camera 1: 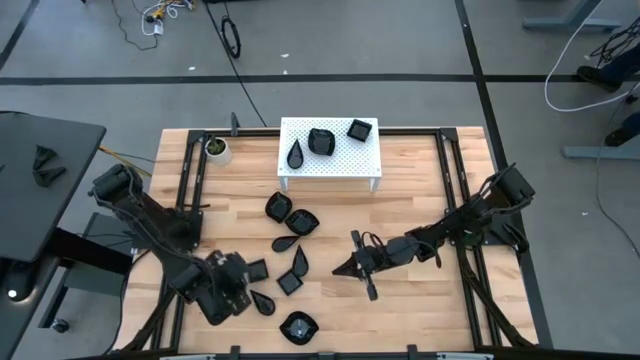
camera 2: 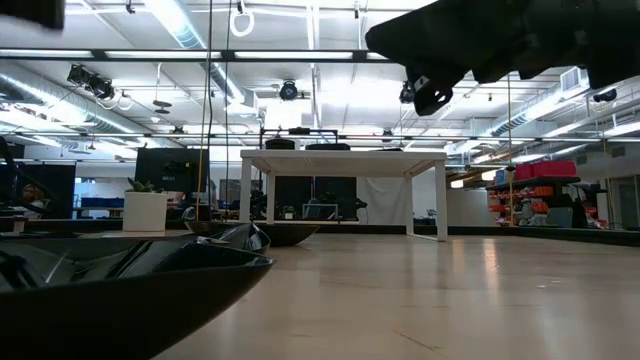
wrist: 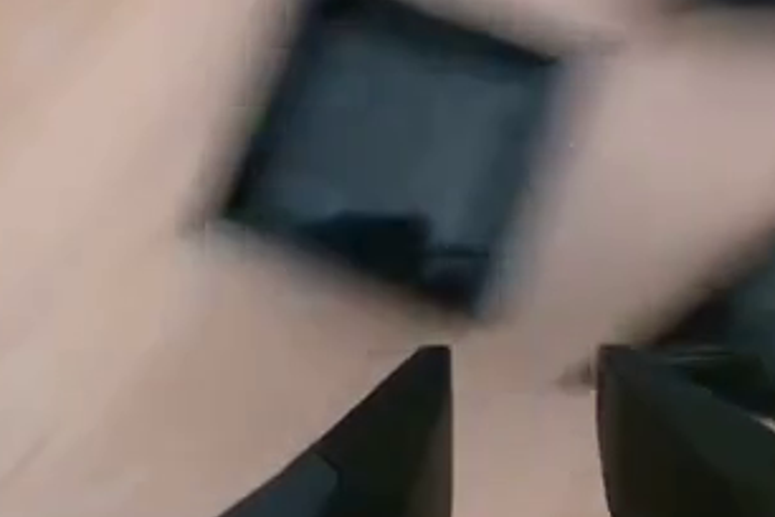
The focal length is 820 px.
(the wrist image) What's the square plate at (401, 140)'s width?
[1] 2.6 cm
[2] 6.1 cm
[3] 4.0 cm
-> [2]
